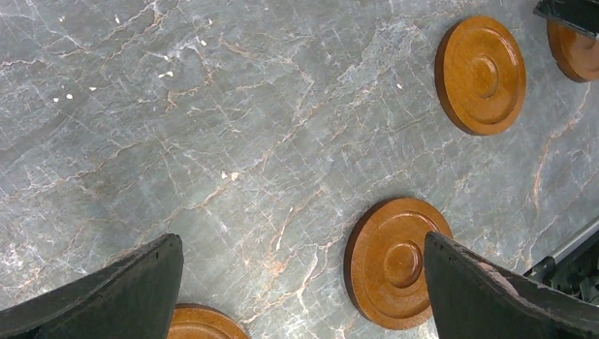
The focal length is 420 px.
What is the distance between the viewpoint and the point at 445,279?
122 millimetres

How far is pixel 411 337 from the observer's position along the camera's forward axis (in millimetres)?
356

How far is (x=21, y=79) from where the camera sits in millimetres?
240

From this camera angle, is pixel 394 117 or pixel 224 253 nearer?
pixel 224 253

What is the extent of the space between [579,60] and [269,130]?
1.190 feet

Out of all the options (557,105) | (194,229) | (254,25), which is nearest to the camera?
(194,229)

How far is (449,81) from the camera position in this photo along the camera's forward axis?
36.8 cm

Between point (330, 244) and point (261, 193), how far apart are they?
0.07 meters

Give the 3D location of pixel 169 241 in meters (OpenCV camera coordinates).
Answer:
(-0.042, 0.023, 0.135)

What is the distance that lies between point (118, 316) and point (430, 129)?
323 mm

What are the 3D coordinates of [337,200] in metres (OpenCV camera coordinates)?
(0.030, 0.025, 0.327)

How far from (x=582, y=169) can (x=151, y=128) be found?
46.1cm

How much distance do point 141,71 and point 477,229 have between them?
31.9cm

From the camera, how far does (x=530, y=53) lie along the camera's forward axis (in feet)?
1.41

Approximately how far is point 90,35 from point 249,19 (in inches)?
4.08

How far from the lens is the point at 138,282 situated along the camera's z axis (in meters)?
0.11

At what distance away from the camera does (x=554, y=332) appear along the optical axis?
6.8 cm

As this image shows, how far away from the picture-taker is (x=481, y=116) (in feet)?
1.27

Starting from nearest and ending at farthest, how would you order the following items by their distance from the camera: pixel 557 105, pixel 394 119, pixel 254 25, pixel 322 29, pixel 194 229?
1. pixel 194 229
2. pixel 254 25
3. pixel 322 29
4. pixel 394 119
5. pixel 557 105

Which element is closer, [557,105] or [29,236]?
[29,236]

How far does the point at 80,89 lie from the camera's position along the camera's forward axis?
252mm

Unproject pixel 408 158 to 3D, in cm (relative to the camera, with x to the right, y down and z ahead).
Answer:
(9.4, -0.9, 35.9)
